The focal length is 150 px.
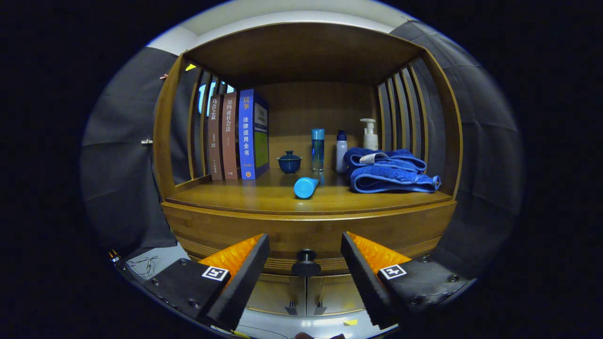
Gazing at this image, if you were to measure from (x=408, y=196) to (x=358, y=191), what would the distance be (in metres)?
0.10

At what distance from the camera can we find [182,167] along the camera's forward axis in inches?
36.96

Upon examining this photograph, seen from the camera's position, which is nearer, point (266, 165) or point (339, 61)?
point (339, 61)

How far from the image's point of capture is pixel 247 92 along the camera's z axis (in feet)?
1.11

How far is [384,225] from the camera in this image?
0.18m

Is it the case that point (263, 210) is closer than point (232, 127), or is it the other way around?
point (263, 210)

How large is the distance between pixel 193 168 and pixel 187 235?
7.60 inches

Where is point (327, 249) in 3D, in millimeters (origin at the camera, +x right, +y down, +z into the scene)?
(31, 119, 192)

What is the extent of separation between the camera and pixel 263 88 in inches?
19.39

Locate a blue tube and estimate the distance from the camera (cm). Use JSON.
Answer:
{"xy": [306, 186], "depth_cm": 23.9}

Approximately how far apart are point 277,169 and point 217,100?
1.101 feet

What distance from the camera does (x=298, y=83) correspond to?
486 millimetres

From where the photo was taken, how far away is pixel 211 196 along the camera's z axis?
0.25m

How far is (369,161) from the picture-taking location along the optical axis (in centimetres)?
26.7

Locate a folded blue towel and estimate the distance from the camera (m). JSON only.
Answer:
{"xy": [391, 171], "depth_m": 0.243}

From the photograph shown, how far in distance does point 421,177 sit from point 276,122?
1.632 feet

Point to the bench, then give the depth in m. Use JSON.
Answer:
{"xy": [264, 198], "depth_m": 0.251}

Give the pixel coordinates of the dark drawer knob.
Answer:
(306, 264)

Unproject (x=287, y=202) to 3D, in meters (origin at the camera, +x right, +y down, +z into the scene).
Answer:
(-0.027, 0.047, 0.234)

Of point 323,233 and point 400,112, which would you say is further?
point 400,112

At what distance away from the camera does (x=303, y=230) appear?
0.19m
